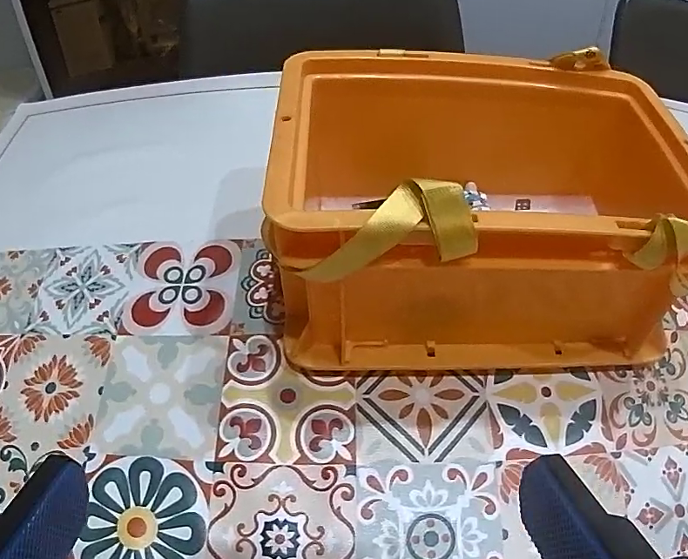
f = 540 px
### I need to know which of the surface at (x=370, y=77) and the table at (x=126, y=169) is farther from the camera.
1. the table at (x=126, y=169)
2. the surface at (x=370, y=77)
1

### Camera-to-surface at (x=623, y=490) range?
1. 14cm
2. 31cm
2

### whether the surface at (x=82, y=291) is farther from the viewer than the surface at (x=233, y=548)
1. Yes
2. No
1

